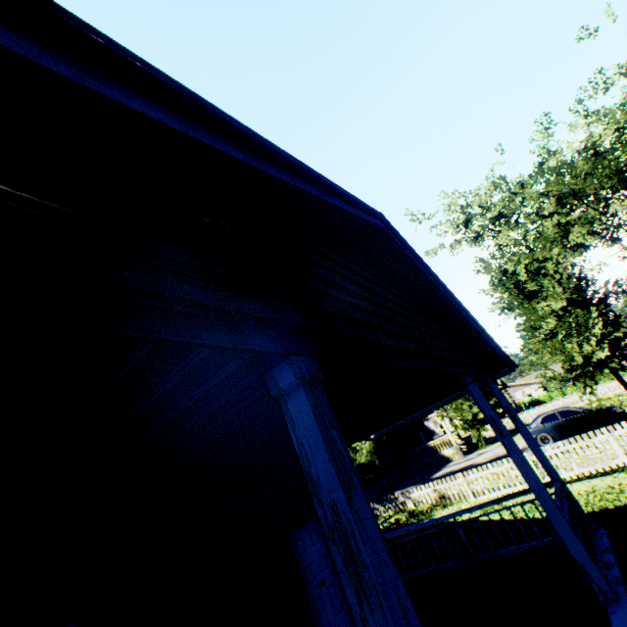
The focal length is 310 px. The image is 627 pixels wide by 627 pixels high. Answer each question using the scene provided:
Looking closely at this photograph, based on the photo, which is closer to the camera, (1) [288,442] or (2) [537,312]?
(1) [288,442]

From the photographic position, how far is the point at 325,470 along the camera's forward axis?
1.58 metres

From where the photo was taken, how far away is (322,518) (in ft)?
5.07

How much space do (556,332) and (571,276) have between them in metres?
2.46

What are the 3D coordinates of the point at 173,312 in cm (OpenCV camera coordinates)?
(-61, -1, 137)

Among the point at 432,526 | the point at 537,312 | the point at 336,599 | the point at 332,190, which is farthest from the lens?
the point at 537,312

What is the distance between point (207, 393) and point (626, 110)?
10.3 metres

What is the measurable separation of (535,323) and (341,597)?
39.2 feet

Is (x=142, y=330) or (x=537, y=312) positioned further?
(x=537, y=312)

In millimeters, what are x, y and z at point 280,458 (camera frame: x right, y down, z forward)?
(-606, 2686, 5789)

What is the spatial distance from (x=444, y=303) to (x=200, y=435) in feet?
16.6

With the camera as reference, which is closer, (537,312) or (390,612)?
(390,612)

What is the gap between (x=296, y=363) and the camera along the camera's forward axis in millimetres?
1798

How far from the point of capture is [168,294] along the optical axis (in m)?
1.41

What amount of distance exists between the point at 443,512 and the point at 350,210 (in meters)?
14.2

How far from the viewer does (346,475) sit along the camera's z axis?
159 centimetres

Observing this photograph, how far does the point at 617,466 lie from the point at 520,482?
3.25 meters

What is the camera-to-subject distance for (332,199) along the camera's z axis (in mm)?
2799

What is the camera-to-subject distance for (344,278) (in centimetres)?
349

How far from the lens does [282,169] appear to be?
206 cm

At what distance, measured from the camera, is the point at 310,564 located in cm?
694

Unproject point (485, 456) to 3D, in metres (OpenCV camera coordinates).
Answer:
(11.80, 9.78, 21.52)

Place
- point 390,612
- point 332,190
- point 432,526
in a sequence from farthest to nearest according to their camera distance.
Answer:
point 432,526 → point 332,190 → point 390,612
